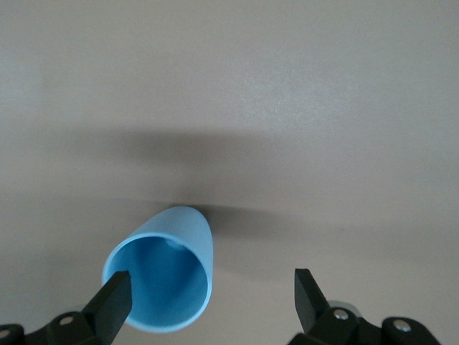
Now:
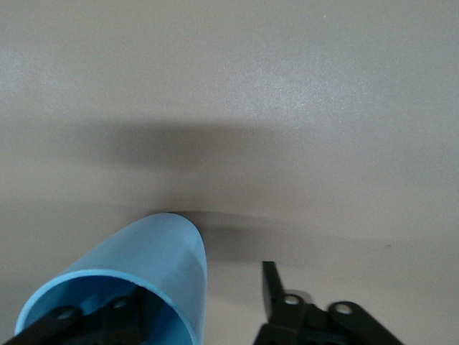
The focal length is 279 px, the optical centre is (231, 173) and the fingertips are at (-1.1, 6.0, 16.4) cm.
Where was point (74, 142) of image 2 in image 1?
[98, 148]
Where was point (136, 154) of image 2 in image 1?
[154, 159]
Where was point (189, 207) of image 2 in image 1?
[197, 200]
